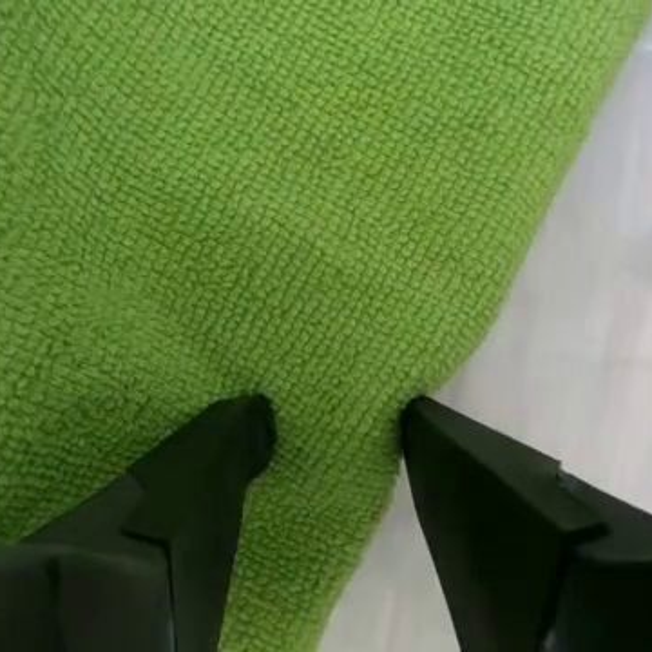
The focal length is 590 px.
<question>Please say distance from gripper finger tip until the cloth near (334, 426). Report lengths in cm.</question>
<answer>approx. 0.4 cm</answer>
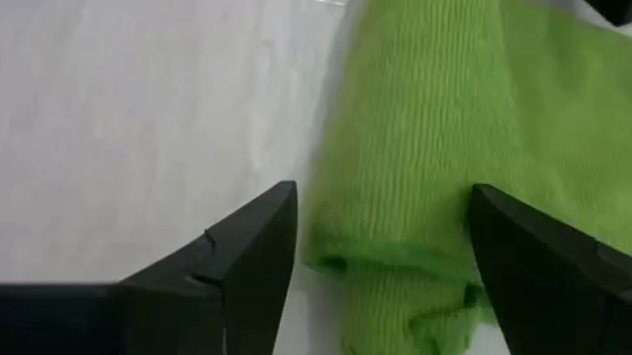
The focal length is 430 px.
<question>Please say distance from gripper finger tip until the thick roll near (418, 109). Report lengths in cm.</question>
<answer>approx. 2.8 cm</answer>
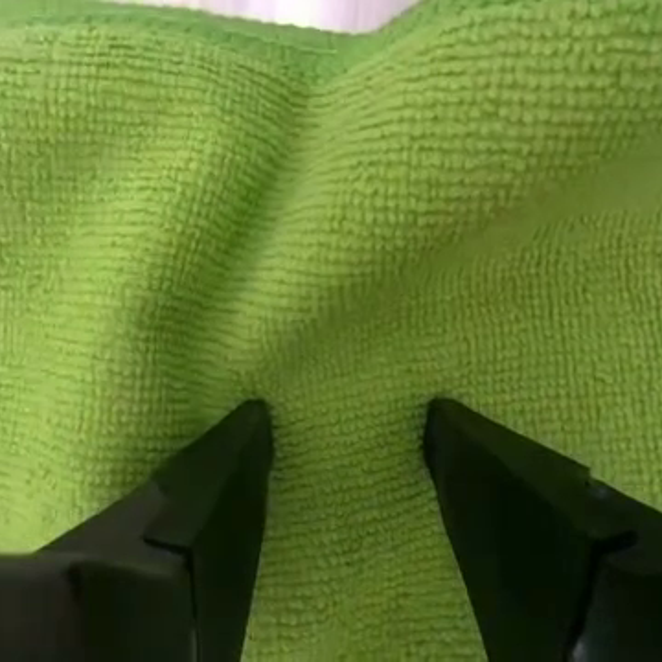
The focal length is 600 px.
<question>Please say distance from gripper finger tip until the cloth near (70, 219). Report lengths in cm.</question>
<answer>approx. 6.8 cm</answer>
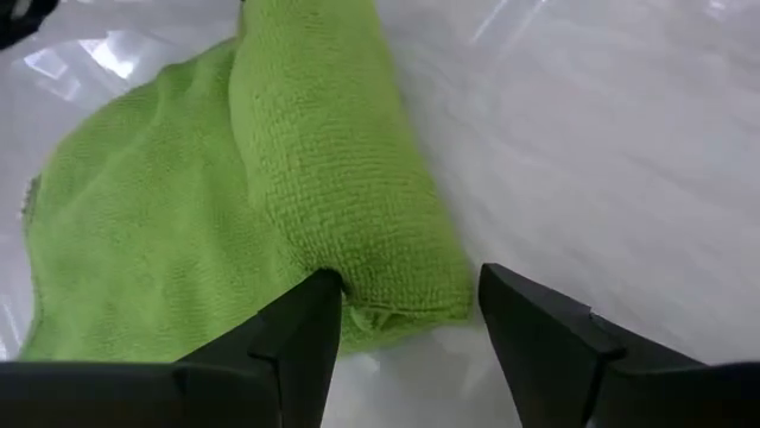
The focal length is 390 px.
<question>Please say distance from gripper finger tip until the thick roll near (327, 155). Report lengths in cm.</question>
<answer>approx. 4.5 cm</answer>
